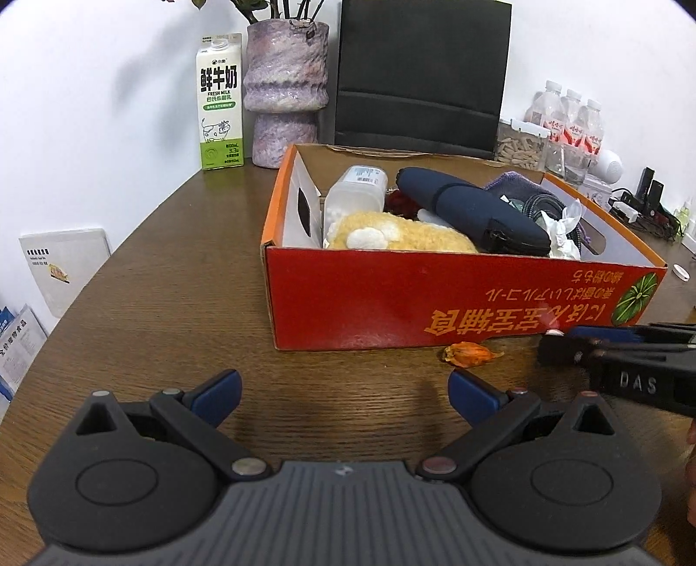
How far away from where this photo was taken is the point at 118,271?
24.8cm

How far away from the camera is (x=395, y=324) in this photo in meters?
0.179

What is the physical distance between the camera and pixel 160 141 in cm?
53.7

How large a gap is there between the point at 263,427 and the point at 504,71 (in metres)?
0.540

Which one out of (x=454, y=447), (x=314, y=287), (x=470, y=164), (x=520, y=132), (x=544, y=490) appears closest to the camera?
(x=544, y=490)

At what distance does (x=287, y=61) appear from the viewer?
36.8cm

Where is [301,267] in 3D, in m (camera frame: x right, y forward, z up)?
(-0.021, 0.150, 0.011)

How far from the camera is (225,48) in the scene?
1.231ft

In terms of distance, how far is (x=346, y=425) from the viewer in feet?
0.507

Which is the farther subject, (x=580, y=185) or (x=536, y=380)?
(x=580, y=185)

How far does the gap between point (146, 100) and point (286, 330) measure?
0.625 m

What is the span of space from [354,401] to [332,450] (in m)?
0.032

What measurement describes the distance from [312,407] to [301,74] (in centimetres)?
43.2

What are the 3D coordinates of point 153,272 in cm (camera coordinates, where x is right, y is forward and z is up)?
(-16.7, 24.8, 1.7)

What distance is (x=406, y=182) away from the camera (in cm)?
25.6

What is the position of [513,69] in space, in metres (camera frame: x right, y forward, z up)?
(0.324, 0.458, 0.429)

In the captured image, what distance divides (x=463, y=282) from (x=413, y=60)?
402 mm

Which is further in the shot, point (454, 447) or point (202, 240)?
point (202, 240)

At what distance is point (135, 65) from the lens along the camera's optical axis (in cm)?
42.8

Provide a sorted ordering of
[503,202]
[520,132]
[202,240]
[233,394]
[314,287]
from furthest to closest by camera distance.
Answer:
[520,132]
[202,240]
[503,202]
[314,287]
[233,394]

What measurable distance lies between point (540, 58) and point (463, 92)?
10.41 inches

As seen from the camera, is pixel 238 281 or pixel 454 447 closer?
pixel 454 447

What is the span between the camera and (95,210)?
0.612 metres
